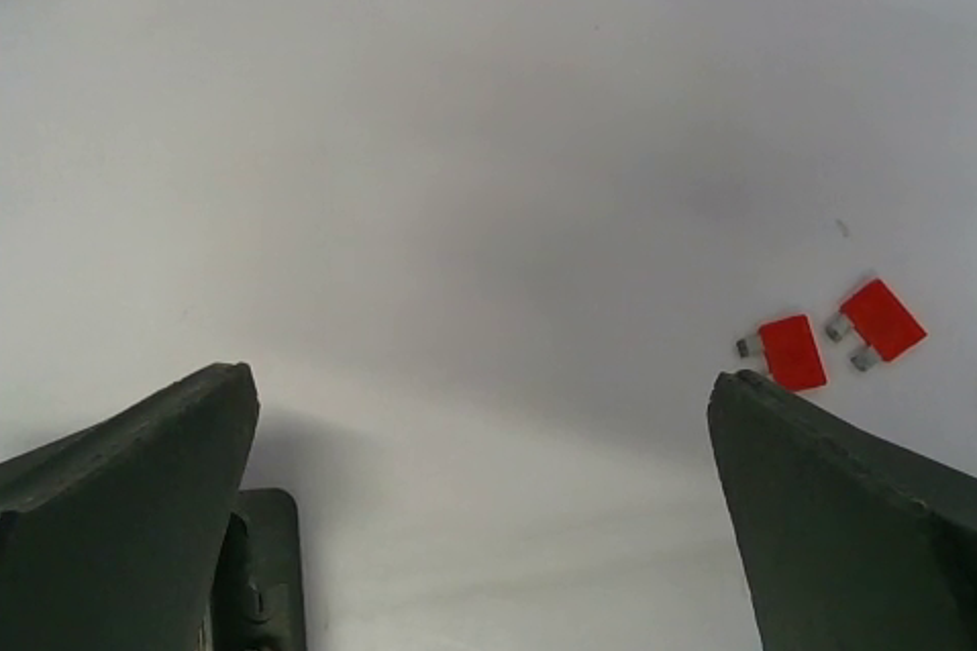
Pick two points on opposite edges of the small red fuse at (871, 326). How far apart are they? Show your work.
Real size ≈ 1.9 cm
Edges: (847, 298), (896, 356)
Size in pixels = sqrt((896 - 847)^2 + (356 - 298)^2) = 76 px
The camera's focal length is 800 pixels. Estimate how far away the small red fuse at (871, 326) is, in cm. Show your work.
Depth = focal length * real size / size in pixels = 800 * 1.9 / 76 = 20.0 cm
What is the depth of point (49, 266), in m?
0.228
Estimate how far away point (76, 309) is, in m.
0.226
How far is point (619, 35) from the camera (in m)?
0.221
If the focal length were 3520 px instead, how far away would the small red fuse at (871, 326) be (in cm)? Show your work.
Depth = focal length * real size / size in pixels = 3520 * 1.9 / 76 = 88.0 cm
